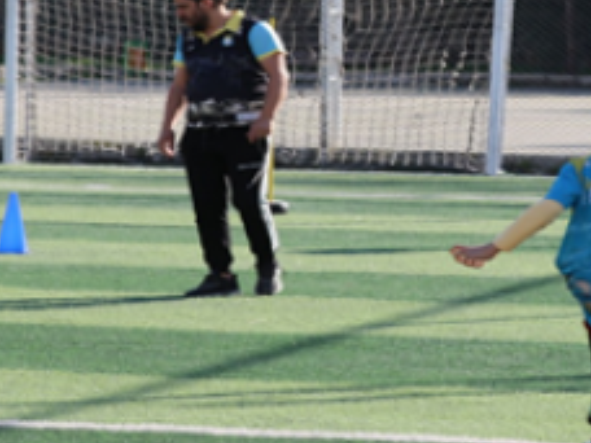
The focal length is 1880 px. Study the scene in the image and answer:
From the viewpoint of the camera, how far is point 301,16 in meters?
21.7

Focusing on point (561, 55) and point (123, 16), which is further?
point (561, 55)

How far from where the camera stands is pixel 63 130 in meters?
21.0

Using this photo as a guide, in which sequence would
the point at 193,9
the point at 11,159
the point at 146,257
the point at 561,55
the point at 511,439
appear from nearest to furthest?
the point at 511,439
the point at 193,9
the point at 146,257
the point at 11,159
the point at 561,55

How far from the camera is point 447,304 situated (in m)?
10.1

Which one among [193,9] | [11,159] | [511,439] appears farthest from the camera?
[11,159]

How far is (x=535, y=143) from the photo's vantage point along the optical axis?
22.4 metres

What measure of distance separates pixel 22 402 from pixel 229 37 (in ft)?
11.4

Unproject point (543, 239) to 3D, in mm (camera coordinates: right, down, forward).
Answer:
(1736, 127, 13233)

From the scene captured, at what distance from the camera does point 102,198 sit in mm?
15902

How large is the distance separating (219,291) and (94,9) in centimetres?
1218

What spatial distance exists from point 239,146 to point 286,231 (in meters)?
3.36

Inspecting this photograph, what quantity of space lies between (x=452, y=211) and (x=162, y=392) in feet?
25.8

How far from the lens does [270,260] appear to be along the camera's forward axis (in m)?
10.4

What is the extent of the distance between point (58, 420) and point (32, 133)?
13.4 meters

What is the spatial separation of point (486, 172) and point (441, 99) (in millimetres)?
2726

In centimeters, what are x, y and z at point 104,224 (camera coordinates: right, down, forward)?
(-141, 2, 1394)

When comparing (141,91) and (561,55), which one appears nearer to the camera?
(141,91)

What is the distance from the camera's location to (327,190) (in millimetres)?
16923

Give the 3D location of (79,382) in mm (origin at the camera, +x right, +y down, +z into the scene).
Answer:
(-894, 663, 7816)

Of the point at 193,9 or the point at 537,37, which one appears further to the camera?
the point at 537,37

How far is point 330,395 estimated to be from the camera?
7567 millimetres

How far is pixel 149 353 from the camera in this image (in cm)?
848
